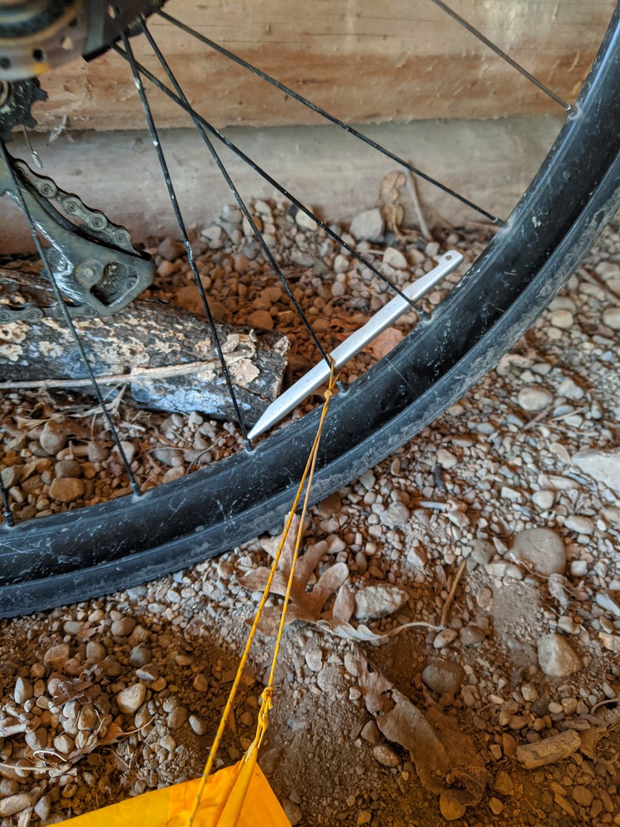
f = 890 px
Input: What's the camera depth reading for the piece of bark at <548, 749>? Answer in a sentence.
Output: The distance from the camera to the piece of bark at <548, 749> comes out to 538 mm.
Input: What length does the piece of bark at <548, 749> have? Answer in a sentence.
Output: The real-world length of the piece of bark at <548, 749> comes to approximately 40 mm.
Input: The bicycle spoke at <184, 231> length? Answer in a sentence.
Output: The span of the bicycle spoke at <184, 231> along its longest direction is 258 mm.
Input: Is the breadth of the pebble at <379, 600> smaller than 10 mm? Yes or no?
Output: no
Input: In the real world, how wide is the piece of bark at <548, 749>? Answer in a sentence.
Output: Edge to edge, the piece of bark at <548, 749> spans 16 mm.
Input: Determine the length of the dead leaf on gravel at <426, 739>. Answer in a sentence.
Output: The object referred to as the dead leaf on gravel at <426, 739> is roughly 111 mm long.
Input: Determine the length of the pebble at <379, 600>. Answer in a sentence.
Output: At full length, the pebble at <379, 600> measures close to 35 mm.
